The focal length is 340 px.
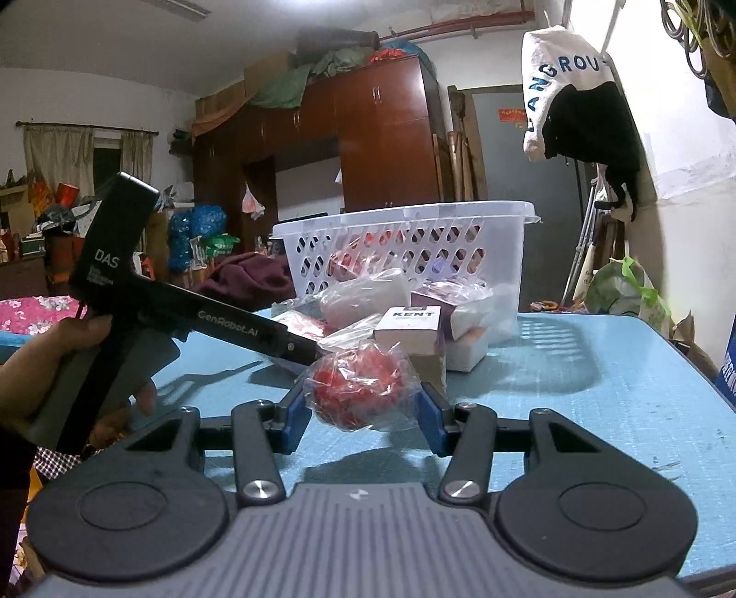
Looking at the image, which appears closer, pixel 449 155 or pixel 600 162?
pixel 600 162

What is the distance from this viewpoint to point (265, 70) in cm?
274.9

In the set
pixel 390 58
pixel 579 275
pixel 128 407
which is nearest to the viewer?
pixel 128 407

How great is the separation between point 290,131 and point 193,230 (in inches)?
53.42

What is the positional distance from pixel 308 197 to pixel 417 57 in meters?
1.761

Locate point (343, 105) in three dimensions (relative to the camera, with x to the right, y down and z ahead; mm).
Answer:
(-178, -1690, 2506)

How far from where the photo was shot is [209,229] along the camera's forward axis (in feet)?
10.084

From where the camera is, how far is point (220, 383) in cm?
27.0

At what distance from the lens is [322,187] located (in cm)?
326.7

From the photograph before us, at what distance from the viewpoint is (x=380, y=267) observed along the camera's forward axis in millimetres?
327

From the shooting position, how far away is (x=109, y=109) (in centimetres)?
259.1

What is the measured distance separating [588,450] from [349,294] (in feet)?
0.748

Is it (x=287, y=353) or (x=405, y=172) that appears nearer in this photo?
(x=287, y=353)

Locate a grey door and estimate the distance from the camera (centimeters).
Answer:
(502,152), 237.4 centimeters

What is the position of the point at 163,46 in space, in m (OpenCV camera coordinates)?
(-2.102, -2.732, 2.311)

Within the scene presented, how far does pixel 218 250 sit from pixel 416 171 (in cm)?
195.3

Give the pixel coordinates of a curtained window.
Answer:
(88, 147)

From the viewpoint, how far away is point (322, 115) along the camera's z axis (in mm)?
2603

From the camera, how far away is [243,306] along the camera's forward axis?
1095mm
